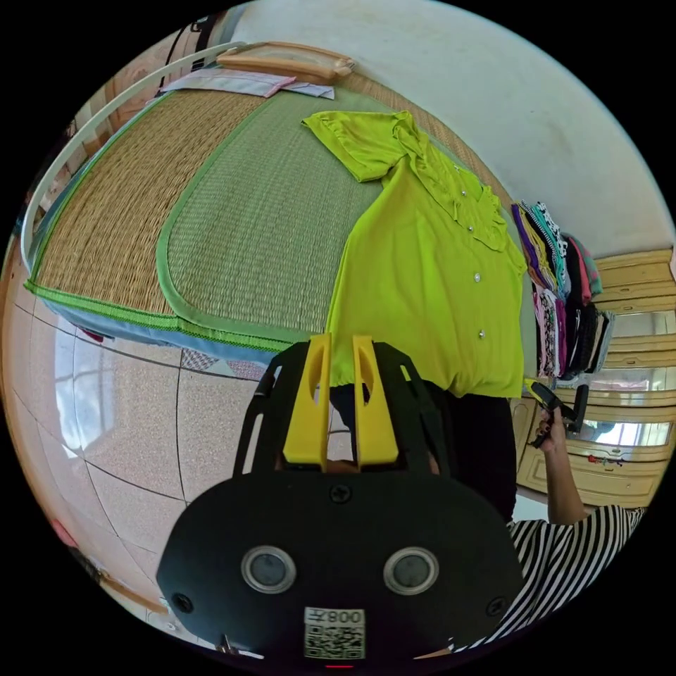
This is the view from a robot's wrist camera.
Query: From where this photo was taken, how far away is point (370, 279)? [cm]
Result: 25.1
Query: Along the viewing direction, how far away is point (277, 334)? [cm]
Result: 19.6
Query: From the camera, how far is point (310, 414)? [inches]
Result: 2.9
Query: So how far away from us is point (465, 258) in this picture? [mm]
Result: 352
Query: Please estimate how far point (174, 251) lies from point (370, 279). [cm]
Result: 23.7
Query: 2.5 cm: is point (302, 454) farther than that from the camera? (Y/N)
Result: Y.
